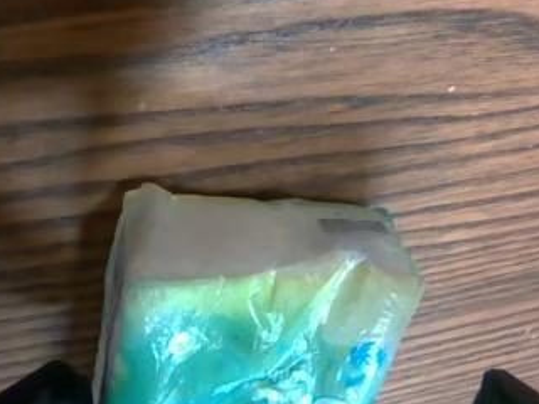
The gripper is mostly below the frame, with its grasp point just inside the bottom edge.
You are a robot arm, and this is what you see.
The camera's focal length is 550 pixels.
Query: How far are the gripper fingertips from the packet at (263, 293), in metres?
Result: ~0.023 m.
